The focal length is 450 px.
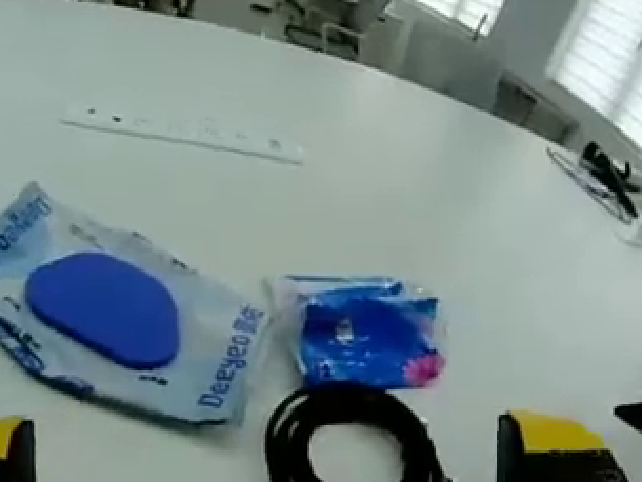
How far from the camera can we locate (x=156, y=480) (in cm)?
20.3

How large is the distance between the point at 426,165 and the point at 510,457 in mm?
643

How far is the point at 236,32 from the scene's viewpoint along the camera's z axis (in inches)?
36.91

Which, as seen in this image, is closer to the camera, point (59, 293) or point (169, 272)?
point (59, 293)

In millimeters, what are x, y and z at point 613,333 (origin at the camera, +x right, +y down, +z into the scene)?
(435, 137, 544)

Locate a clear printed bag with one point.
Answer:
[108, 314]

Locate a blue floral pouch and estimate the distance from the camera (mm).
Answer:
(363,335), 342 mm

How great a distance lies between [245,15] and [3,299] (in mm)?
3184

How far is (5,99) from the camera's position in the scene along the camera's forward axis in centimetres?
40.2

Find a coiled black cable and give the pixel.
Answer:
[358, 464]

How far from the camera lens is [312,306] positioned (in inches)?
11.88

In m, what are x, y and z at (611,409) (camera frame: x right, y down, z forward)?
(0.339, 0.192, 0.405)

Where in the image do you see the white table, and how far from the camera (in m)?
[188,72], 0.638 m

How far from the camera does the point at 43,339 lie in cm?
22.5

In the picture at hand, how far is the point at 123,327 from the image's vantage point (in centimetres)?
25.4

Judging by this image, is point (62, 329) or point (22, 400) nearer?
point (22, 400)

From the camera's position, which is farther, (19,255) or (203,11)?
(203,11)

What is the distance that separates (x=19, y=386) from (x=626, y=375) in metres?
0.65

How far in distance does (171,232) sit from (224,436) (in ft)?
0.59

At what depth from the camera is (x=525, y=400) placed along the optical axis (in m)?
0.37

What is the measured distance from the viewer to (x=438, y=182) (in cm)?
66.6

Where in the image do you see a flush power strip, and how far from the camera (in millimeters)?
[184,133], 487 millimeters
